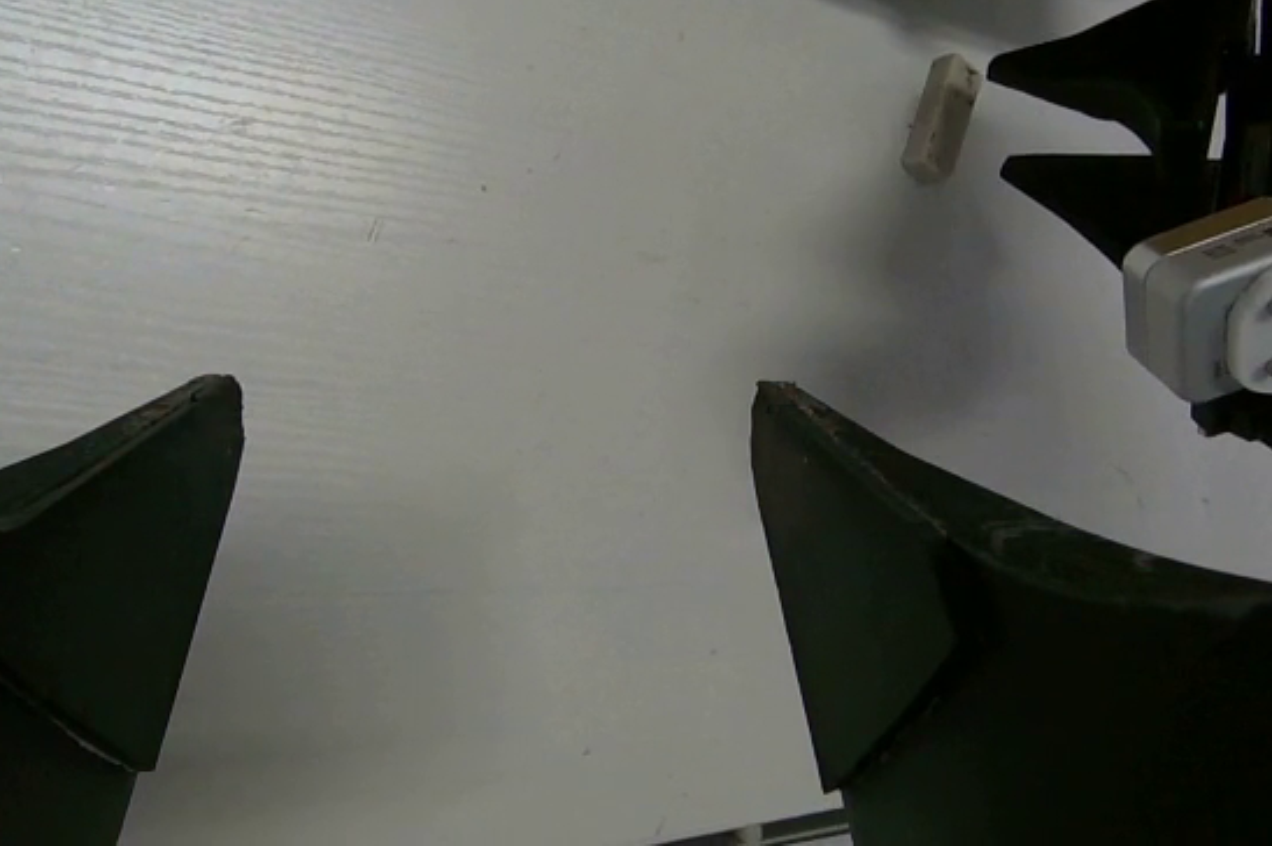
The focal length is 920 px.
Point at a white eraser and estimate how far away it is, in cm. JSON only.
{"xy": [942, 119], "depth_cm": 38.6}
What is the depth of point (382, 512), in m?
0.277
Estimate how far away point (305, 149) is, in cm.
26.7
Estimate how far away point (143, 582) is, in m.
0.113
